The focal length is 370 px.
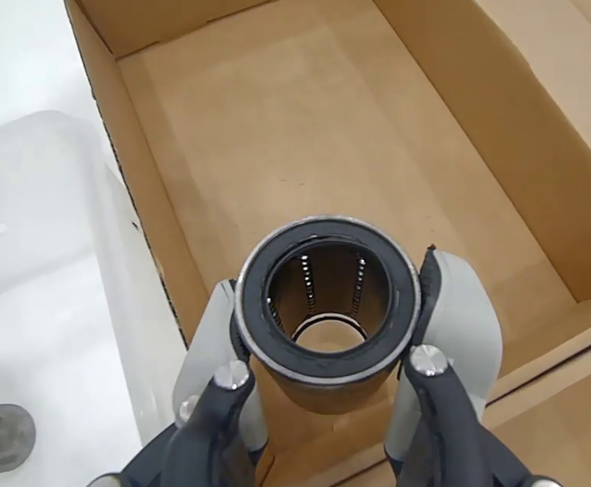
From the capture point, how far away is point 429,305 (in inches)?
3.86

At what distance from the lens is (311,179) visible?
0.248 metres

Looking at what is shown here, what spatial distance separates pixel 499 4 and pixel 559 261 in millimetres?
158

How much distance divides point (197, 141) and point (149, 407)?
0.191 metres

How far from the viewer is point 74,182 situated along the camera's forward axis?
26.8 cm

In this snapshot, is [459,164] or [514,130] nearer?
[514,130]

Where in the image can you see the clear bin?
(16,197)

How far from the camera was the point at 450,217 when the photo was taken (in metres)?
0.229

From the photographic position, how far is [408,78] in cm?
26.9

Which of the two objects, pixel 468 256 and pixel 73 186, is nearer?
pixel 468 256

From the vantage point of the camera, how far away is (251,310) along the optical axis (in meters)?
0.103

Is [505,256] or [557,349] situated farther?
[505,256]

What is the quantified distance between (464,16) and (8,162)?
31.6 cm

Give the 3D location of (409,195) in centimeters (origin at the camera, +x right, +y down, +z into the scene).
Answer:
(7.1, -3.1, 23.7)

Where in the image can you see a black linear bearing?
[328,321]

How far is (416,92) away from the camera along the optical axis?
0.264 metres

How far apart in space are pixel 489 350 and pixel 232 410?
0.215 ft

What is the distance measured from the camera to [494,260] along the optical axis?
0.215 meters

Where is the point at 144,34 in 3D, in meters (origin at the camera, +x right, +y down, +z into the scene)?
(-0.109, -0.151, 0.290)
